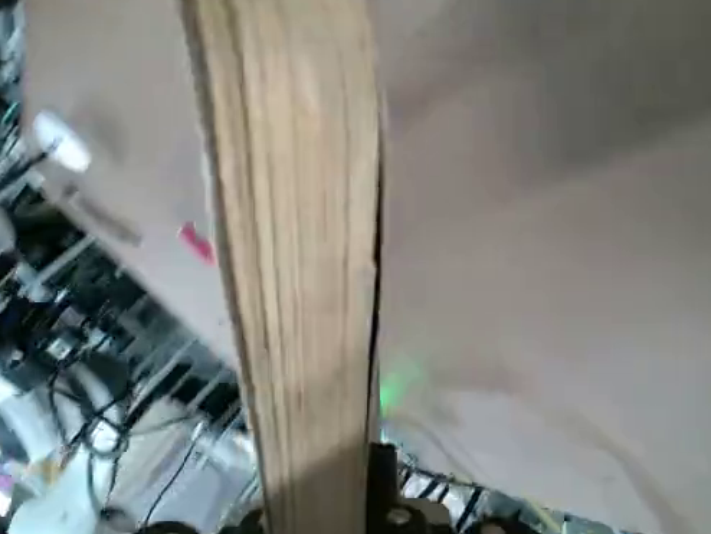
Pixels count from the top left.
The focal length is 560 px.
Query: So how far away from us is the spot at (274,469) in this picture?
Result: 9 centimetres
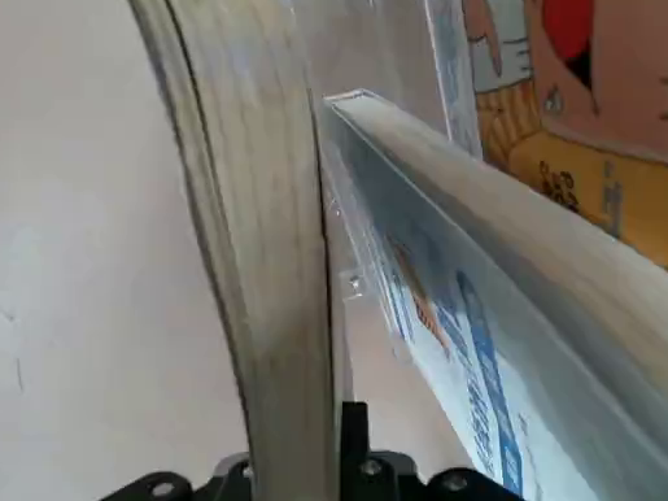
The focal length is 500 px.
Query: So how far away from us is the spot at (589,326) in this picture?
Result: 9 centimetres
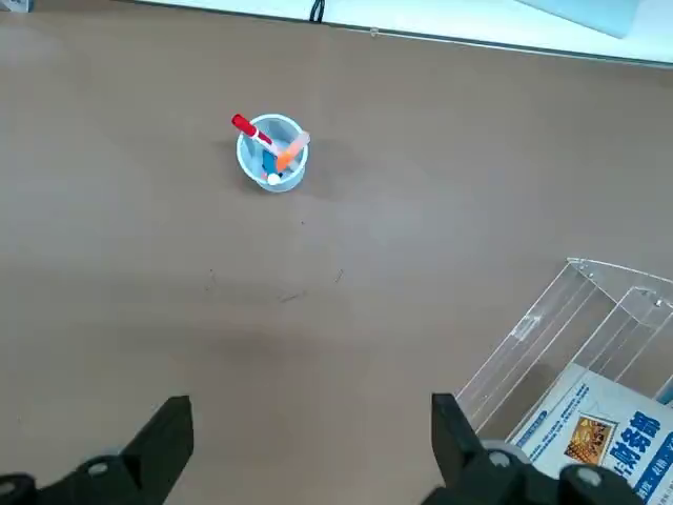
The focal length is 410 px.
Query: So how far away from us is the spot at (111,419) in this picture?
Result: 61 centimetres
